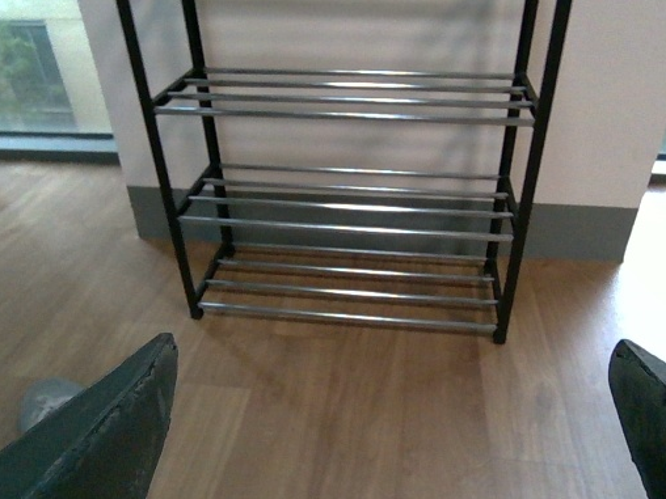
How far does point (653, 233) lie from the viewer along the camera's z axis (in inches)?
40.90

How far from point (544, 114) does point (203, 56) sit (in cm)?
50.9

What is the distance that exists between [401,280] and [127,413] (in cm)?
87.3

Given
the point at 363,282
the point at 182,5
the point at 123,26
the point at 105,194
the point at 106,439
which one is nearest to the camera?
the point at 106,439

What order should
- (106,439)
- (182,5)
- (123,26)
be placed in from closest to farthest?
1. (106,439)
2. (123,26)
3. (182,5)

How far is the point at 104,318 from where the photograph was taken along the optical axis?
885 mm

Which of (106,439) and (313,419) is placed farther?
(313,419)

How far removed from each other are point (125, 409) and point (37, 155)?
1.635 metres

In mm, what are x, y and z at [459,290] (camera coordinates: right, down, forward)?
(221, 71, 908)

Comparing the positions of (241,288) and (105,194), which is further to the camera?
(105,194)

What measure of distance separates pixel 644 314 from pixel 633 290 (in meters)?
0.065

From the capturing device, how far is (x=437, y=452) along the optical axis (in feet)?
2.140

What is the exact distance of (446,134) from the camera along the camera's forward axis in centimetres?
86.6

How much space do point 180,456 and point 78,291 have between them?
430 mm

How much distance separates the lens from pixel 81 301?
92.3cm

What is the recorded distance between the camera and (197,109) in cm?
72.6

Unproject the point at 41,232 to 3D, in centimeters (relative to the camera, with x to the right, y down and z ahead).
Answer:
(-62.4, -3.7, 113.2)

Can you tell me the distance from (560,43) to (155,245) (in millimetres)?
842

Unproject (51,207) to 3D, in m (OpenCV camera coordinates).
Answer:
(-0.648, -0.097, 1.219)

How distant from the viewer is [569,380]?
2.398ft

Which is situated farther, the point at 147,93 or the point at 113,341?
the point at 113,341

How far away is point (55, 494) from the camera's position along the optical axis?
0.066 meters

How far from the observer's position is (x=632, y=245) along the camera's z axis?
1006 millimetres
